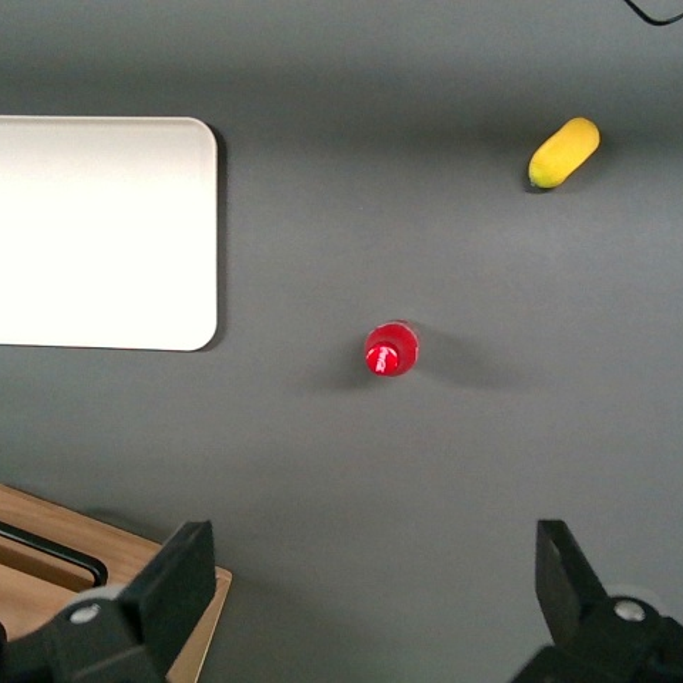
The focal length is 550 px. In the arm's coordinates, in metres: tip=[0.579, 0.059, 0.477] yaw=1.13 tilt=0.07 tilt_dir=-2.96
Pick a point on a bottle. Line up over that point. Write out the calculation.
Bottle: pixel (392, 345)
Going straight down, the gripper lands at: (416, 359)
Offset right in the image ≈ -0.016 m
Offset up in the image ≈ 0.029 m
Image right, in the arm's axes = (cos(yaw), sin(yaw)) = (cos(1.13), sin(1.13)) = (0.427, 0.904)
Image up, in the arm's axes = (-sin(yaw), cos(yaw)) = (-0.904, 0.427)
Move = offset right × image right + offset up × image up = -0.016 × (0.427, 0.904) + 0.029 × (-0.904, 0.427) = (-0.033, -0.002) m
Goal = tip + move = (0.579, 0.059) + (-0.033, -0.002) = (0.546, 0.057) m
Length of the move = √((-0.033)² + (-0.002)²) = 0.033 m
Lined up to begin with (within 0.02 m)? 0.033 ≥ 0.02, so no
